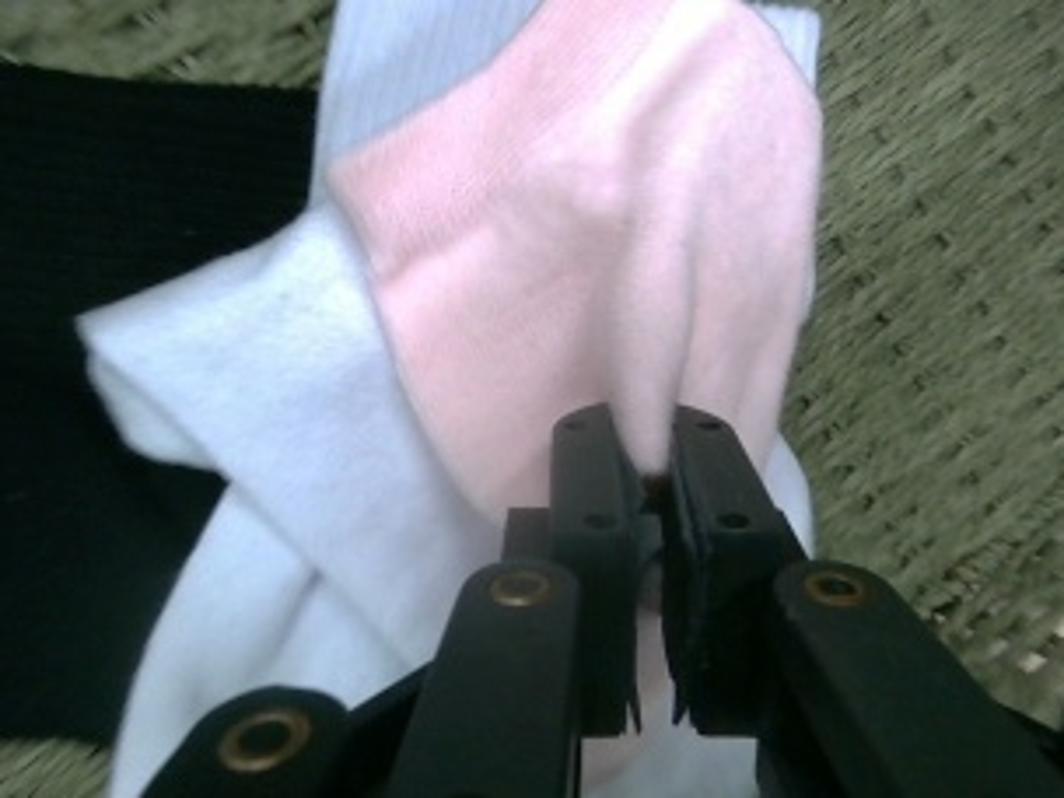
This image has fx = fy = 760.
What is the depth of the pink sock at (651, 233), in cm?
12.0
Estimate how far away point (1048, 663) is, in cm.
14.2
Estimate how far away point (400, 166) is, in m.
0.124
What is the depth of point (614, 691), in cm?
8.2
